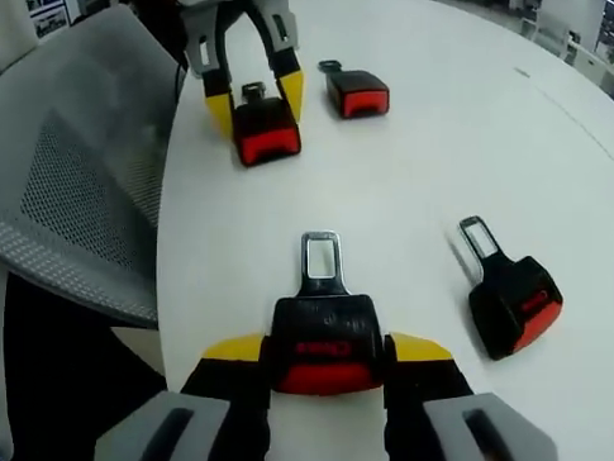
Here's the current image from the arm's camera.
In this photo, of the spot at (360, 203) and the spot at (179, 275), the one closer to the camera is the spot at (179, 275).
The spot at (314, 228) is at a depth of 18 cm.
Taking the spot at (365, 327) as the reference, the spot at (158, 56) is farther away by 21 cm.
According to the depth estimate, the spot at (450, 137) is 24 cm from the camera.
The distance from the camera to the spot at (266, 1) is 16 cm.
